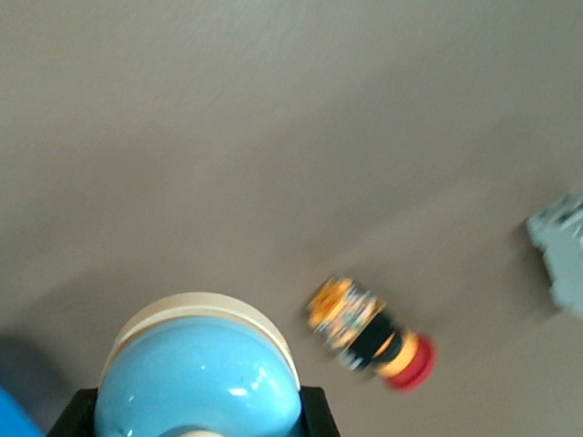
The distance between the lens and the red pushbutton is 0.284 metres.
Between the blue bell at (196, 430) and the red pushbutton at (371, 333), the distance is 0.190 metres.
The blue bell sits 0.117 metres from the camera.
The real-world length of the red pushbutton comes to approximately 0.081 metres.
